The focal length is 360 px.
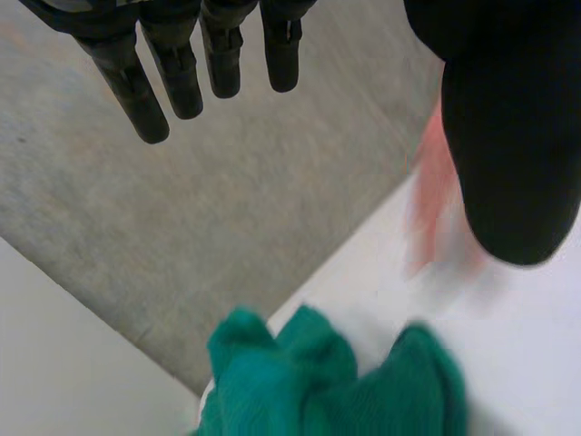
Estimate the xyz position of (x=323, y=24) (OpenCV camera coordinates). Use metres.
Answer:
(0.053, -0.325, 0.586)

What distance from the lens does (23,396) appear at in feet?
1.134

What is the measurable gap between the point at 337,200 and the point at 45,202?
0.461 meters

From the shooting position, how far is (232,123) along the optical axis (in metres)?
0.575

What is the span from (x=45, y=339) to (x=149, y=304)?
16.8 cm

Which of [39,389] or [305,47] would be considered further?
[305,47]

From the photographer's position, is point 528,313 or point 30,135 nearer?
point 528,313

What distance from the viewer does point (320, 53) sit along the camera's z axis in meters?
0.591

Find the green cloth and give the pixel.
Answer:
(327,382)

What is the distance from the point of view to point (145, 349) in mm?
590

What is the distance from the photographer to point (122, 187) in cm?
55.3

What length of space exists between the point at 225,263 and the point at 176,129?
231mm

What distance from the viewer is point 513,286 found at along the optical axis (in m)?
0.294

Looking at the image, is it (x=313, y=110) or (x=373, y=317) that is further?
(x=313, y=110)

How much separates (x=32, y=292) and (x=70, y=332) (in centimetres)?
7.6

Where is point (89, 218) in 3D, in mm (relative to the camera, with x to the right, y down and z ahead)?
(-313, -4, 549)

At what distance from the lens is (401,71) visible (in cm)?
62.4

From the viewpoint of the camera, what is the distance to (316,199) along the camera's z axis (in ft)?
2.034
